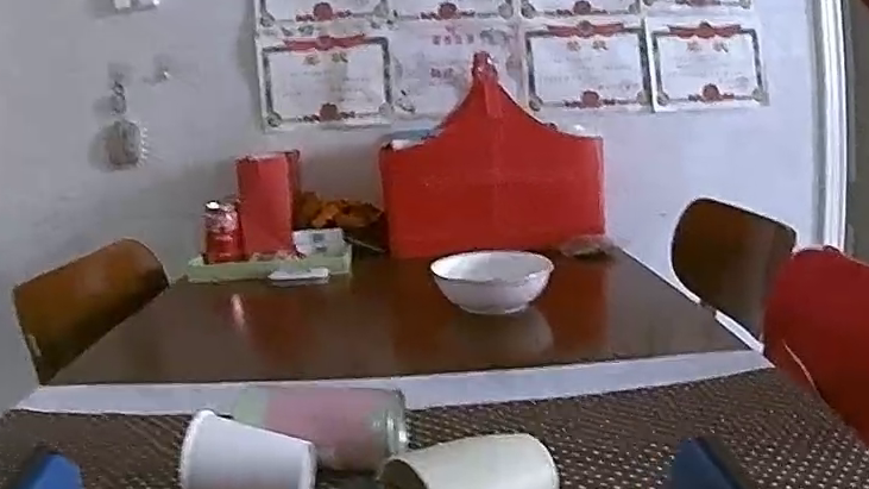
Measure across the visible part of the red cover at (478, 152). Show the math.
Actual span: about 41.7 cm
Edges: (379, 161), (600, 142)
Apparent span = sqrt((600 - 379)^2 + (161 - 142)^2) = 222 px
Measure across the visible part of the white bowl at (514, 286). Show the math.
Actual span: about 15.1 cm
Edges: (436, 283), (546, 283)
Apparent span = 546 - 436 = 110 px
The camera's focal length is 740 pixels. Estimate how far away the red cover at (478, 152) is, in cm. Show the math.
Depth = focal length * actual span / apparent span = 740 * 41.7 / 222 = 139.0 cm
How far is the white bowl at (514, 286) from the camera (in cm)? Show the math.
Depth = focal length * actual span / apparent span = 740 * 15.1 / 110 = 101.6 cm
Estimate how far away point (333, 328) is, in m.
0.998
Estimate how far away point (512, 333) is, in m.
0.918
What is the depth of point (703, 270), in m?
1.241
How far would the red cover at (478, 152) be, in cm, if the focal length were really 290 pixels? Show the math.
Depth = focal length * actual span / apparent span = 290 * 41.7 / 222 = 54.5 cm
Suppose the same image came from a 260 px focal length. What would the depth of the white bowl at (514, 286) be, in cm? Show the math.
Depth = focal length * actual span / apparent span = 260 * 15.1 / 110 = 35.7 cm
